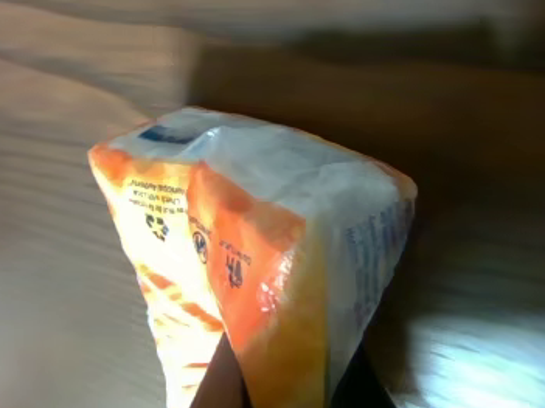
whats closer to the camera the spot at pixel column 10, row 284 or the spot at pixel column 137, row 301 Answer: the spot at pixel column 137, row 301
The spot at pixel column 477, row 61 is it farther from camera than the spot at pixel column 115, row 402? (Y/N) Answer: N
What's the straight distance from the spot at pixel column 138, row 110 over to the spot at pixel column 10, row 284? Answer: 4.3 inches
